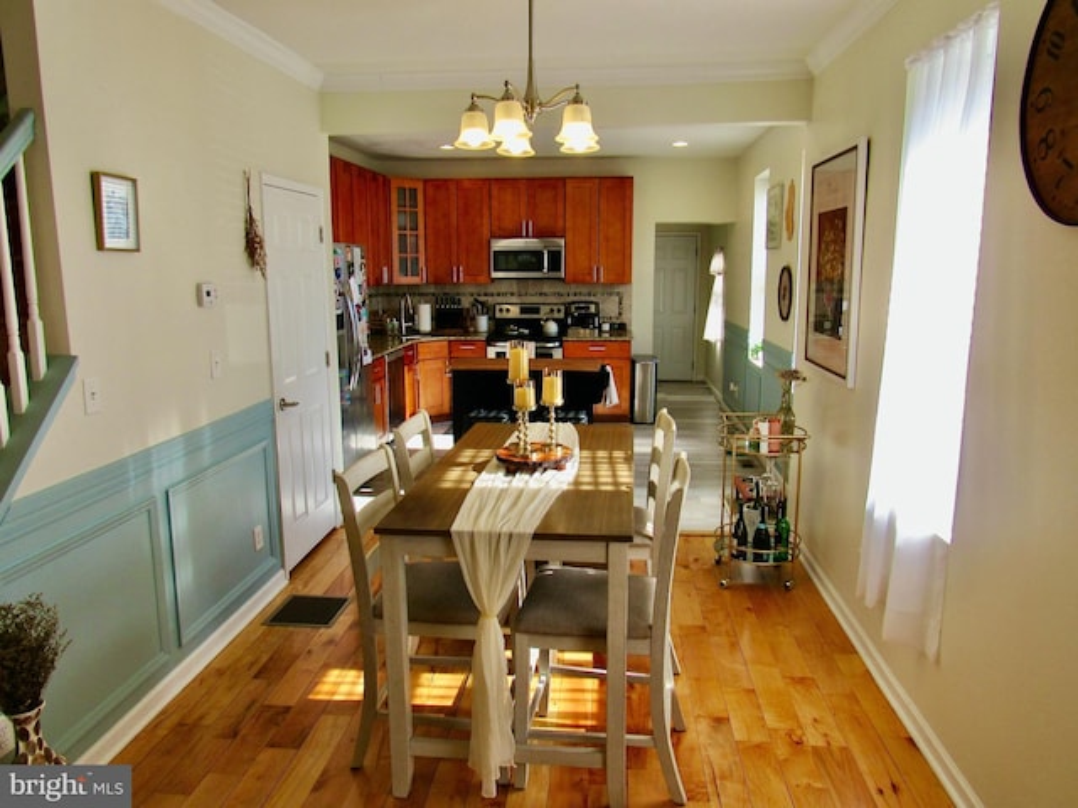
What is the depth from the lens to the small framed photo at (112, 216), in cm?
249.2
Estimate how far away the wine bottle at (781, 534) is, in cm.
378.2
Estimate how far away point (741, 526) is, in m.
3.85
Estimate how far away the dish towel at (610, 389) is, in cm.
557.0
